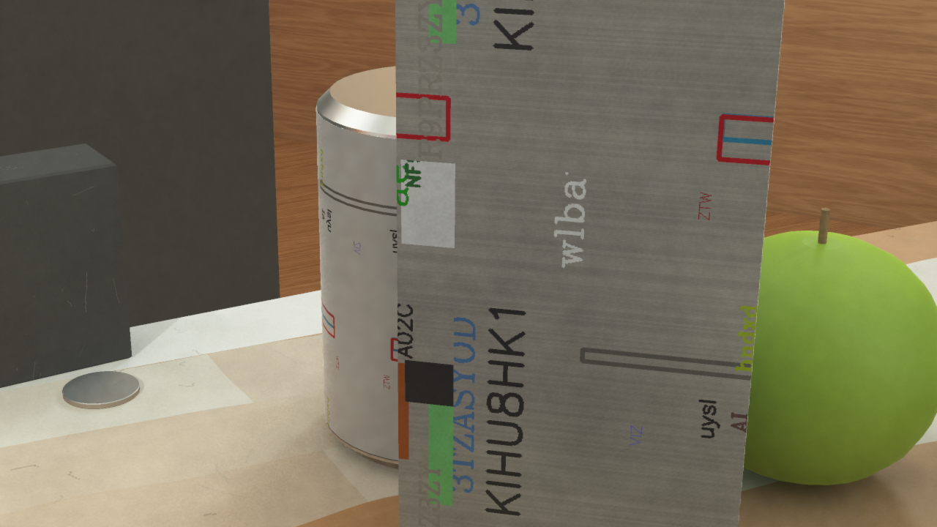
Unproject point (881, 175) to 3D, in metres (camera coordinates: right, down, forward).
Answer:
(0.838, -0.179, 2.981)

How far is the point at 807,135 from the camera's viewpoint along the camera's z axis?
3.020m

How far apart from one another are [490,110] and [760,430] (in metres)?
0.129

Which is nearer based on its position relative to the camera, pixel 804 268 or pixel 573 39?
pixel 573 39

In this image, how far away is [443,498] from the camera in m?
0.387

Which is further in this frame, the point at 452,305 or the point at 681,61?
the point at 452,305

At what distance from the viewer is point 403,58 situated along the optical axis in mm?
347

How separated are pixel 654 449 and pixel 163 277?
0.582 m

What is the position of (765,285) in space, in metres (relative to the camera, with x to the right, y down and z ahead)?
(0.083, 0.006, 0.412)

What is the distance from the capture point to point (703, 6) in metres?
0.328

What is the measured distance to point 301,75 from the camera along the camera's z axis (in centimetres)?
349.2

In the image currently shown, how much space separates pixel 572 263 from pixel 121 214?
1.862 ft

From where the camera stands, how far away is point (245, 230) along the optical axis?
3.012 feet

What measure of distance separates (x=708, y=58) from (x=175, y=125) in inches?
23.16

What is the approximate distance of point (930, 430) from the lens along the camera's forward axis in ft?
1.550

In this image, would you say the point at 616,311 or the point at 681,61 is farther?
the point at 616,311

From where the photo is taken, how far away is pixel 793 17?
116.25 inches

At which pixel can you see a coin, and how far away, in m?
[101,390], 0.489 m
